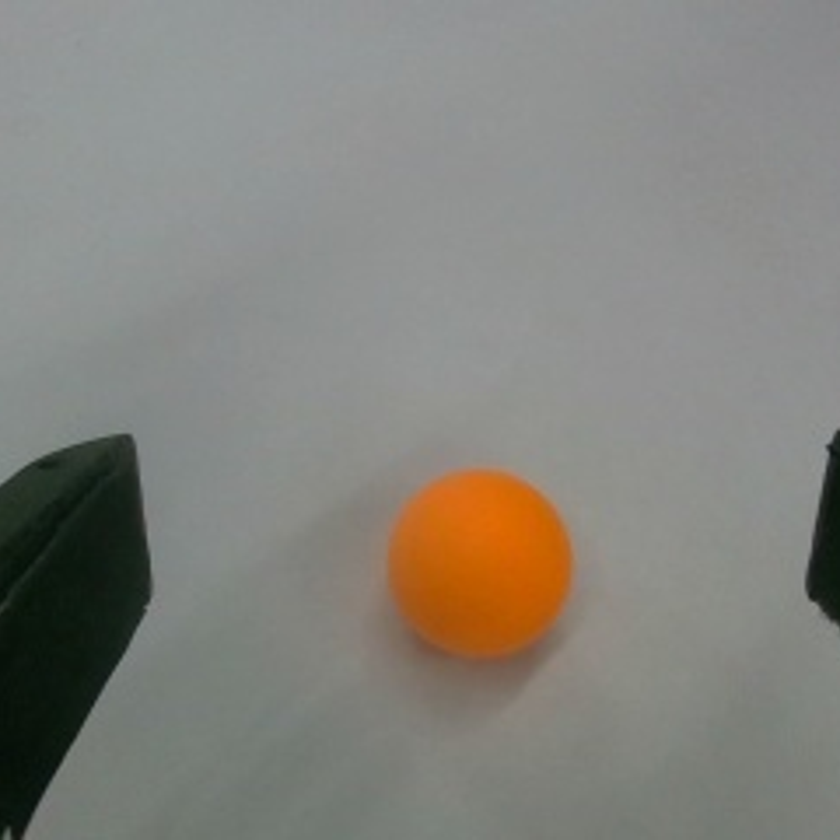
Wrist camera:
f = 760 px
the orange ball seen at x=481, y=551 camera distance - 151 mm
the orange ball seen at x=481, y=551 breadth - 38 mm
